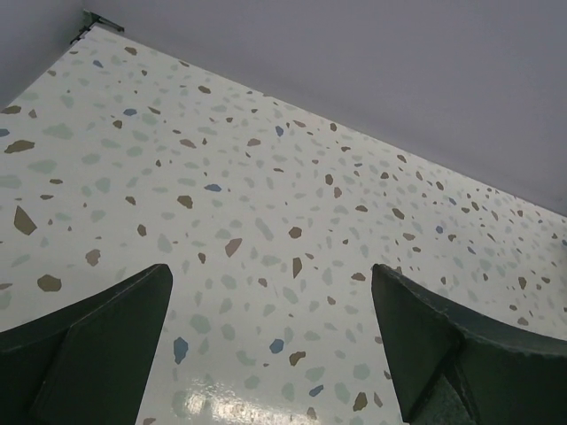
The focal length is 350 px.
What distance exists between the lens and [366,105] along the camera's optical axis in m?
0.578

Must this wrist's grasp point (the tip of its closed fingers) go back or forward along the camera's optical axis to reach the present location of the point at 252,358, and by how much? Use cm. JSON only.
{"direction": "forward", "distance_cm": 16.5}

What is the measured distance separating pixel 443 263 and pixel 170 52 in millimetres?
513

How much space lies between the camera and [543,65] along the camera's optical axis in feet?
1.612

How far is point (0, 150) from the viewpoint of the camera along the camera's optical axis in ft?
1.108

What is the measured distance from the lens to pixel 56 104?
391 millimetres

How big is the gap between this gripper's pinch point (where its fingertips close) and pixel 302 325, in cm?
21.9

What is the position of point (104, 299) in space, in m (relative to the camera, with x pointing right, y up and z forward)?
(-0.055, -0.025, 0.102)

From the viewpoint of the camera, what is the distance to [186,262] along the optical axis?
34.2 centimetres

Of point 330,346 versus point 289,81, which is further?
point 289,81

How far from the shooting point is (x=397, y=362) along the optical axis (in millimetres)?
116

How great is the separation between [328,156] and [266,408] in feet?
1.127

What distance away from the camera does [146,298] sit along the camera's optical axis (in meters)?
0.122

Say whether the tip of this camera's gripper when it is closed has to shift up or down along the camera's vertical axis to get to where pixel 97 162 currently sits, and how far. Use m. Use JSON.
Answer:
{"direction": "up", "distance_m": 0.081}

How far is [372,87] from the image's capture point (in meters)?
0.551

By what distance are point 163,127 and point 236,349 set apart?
28.2cm

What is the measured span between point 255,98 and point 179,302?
0.336 metres

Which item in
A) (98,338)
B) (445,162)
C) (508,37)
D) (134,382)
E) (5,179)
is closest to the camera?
(98,338)

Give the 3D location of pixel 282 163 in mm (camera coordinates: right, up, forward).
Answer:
(-10, 70, 469)

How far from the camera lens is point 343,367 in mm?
339

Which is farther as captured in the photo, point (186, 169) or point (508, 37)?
point (508, 37)

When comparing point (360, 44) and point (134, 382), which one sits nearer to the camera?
point (134, 382)

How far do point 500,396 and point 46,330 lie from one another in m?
0.097

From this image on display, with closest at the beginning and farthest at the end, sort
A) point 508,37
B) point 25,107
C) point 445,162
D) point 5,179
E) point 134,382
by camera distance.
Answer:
point 134,382
point 5,179
point 25,107
point 508,37
point 445,162

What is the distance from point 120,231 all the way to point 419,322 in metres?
0.312

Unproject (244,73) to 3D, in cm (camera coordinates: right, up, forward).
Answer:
(-7.2, 22.9, 55.6)

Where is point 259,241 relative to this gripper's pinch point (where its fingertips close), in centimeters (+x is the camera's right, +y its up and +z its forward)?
(-2.5, -0.5, 23.8)
